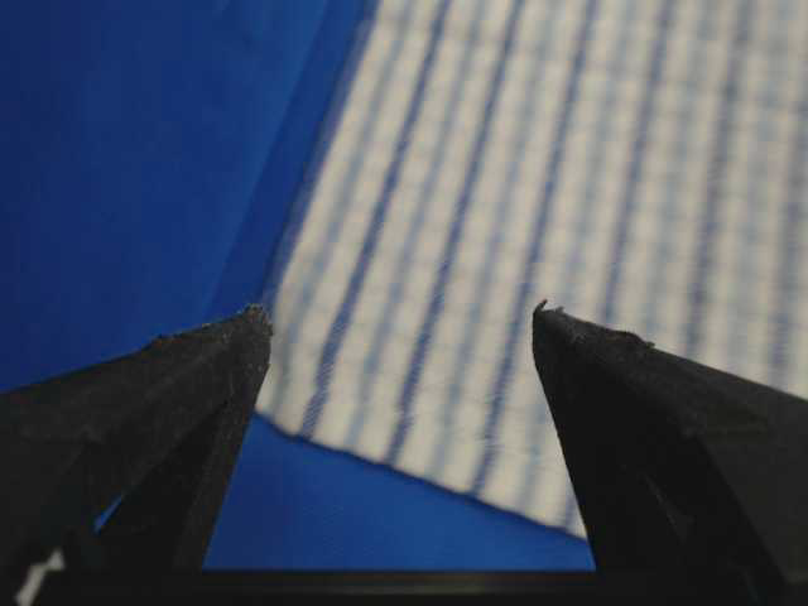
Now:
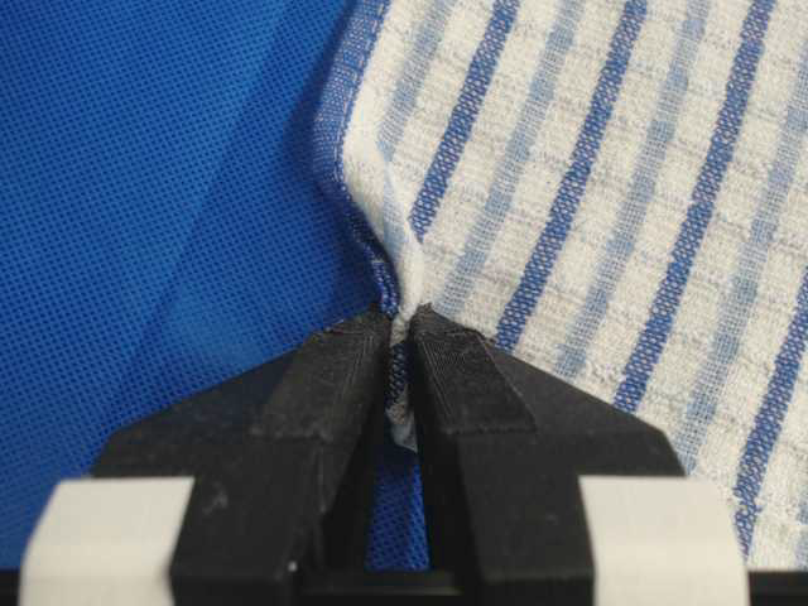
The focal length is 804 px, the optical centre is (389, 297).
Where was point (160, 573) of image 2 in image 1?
moved
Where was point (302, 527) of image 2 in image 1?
on the gripper
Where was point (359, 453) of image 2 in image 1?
on the gripper
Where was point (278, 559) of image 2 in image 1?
on the gripper
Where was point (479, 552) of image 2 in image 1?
on the gripper
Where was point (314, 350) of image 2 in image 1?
on the gripper
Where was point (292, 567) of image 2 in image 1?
on the gripper
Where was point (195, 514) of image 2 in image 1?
on the gripper
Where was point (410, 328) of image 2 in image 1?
on the gripper
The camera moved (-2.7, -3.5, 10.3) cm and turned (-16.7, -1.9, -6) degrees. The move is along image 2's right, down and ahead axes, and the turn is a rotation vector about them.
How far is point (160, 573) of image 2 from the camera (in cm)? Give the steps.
In image 1: it moved, so can't triangulate
Depth ≈ 7.2 cm
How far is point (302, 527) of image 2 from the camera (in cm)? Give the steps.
In image 1: it moves with the camera, so can't triangulate
Depth ≈ 7.8 cm
